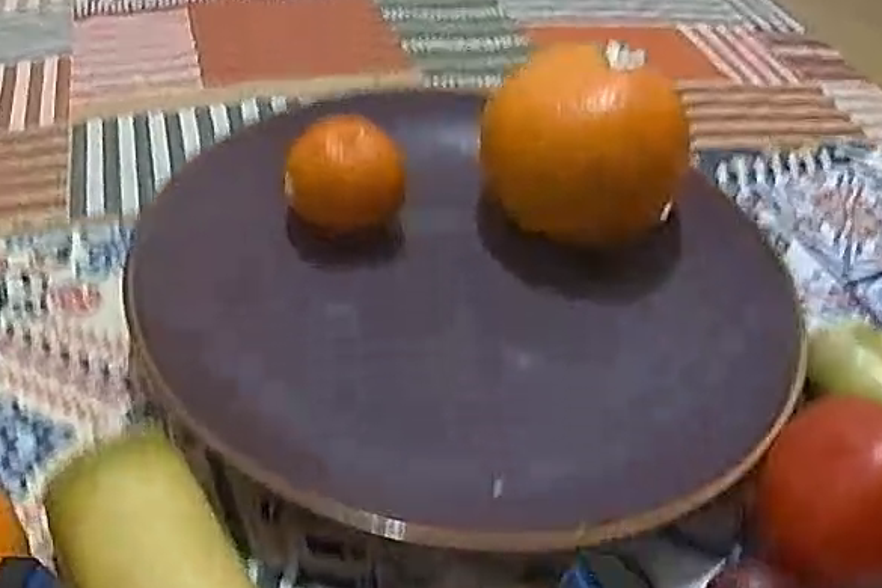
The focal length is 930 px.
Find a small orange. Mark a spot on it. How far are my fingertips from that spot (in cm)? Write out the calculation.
Where the fingertips would meet: at (310, 578), depth ≈ 13.1 cm
Small orange: at (346, 177), depth ≈ 27.2 cm
Forward = object depth - fingertip depth = 27.2 - 13.1 = 14.1 cm
Right of the fingertips ≈ 1.0 cm
Down from the fingertips ≈ -8.2 cm
Straight-line distance = sqrt(forward^2 + right^2 + down^2) = sqrt(14.1^2 + 1.0^2 + (-8.2)^2) = 16.3 cm
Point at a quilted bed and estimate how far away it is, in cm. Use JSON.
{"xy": [252, 44], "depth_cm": 79.0}
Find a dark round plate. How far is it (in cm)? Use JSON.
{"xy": [463, 346], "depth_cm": 25.8}
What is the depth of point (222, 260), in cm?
27.1
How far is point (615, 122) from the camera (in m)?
0.252
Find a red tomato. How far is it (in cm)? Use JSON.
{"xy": [848, 493], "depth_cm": 17.8}
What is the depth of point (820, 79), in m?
0.815
